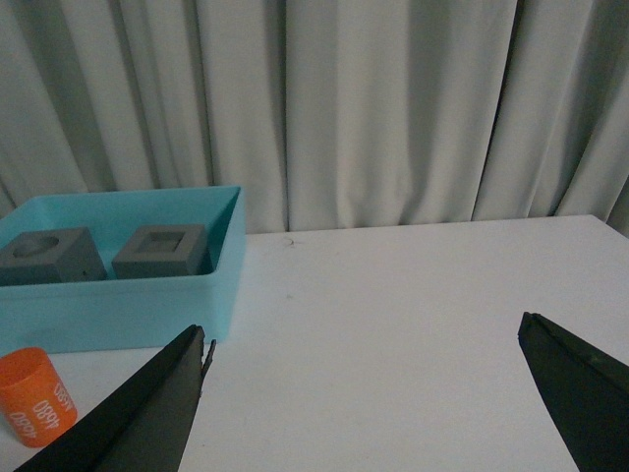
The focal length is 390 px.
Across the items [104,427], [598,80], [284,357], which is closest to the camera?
[104,427]

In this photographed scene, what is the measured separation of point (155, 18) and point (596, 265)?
696 millimetres

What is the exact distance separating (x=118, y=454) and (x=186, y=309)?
1.228 feet

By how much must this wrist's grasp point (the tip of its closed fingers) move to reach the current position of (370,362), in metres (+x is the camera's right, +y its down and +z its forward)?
(0.053, 0.112, 0.333)

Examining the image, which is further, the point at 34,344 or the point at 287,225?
the point at 287,225

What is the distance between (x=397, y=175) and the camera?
0.654 metres

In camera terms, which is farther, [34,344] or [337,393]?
[34,344]

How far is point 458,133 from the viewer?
595 mm

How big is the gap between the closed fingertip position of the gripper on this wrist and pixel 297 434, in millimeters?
306

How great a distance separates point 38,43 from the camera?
1.687 ft

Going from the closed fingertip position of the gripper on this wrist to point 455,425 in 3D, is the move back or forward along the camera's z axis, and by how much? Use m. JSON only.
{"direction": "forward", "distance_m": 0.265}

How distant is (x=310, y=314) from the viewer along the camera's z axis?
0.504 metres

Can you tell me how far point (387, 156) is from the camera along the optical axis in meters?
0.626

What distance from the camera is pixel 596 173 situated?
0.644 m

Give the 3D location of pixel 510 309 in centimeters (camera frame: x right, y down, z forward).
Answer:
(25.2, 8.8, 50.2)

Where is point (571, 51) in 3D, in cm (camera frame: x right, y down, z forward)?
(34.9, -25.8, 52.8)

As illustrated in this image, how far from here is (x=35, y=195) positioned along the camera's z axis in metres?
0.607

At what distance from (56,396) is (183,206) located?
1.065ft

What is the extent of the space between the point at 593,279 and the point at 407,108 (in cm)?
36.3

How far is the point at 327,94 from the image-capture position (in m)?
0.546

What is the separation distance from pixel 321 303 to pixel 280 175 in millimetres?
230

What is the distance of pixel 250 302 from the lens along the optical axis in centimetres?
52.5

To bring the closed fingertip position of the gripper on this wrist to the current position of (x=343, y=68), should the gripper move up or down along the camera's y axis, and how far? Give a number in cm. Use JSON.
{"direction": "up", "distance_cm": 25.6}

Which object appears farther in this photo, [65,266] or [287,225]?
[287,225]

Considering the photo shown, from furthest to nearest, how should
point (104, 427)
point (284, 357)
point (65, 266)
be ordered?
point (65, 266)
point (284, 357)
point (104, 427)

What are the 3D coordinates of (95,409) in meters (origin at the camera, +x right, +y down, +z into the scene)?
(-0.040, 0.031, 0.071)

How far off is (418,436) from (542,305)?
268mm
